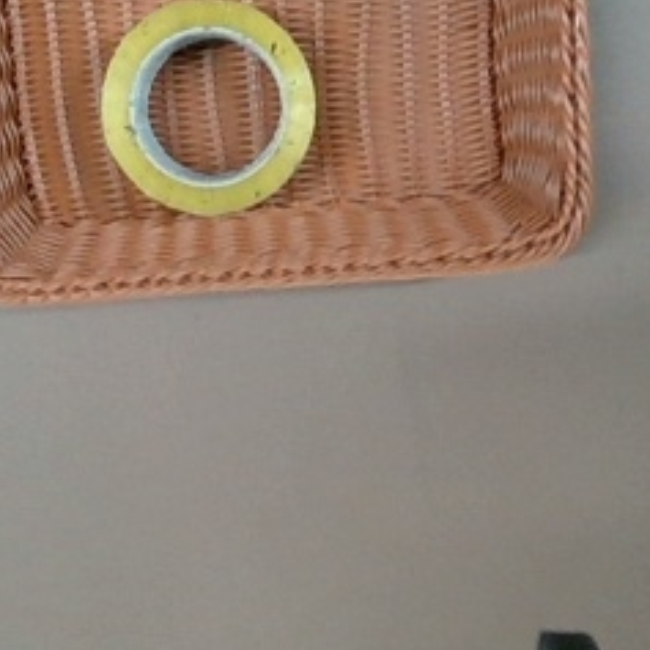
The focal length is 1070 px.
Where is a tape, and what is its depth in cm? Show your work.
Location: (187, 23)
Edge pixels: (102, 106), (314, 106)
Size in pixels = 314 - 102 = 212 px
Real size ≈ 11.1 cm
Depth = focal length * real size / size in pixels = 1070 * 11.1 / 212 = 56.0 cm
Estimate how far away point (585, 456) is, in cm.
64.1
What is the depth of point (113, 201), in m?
0.617
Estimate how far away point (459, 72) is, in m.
0.602
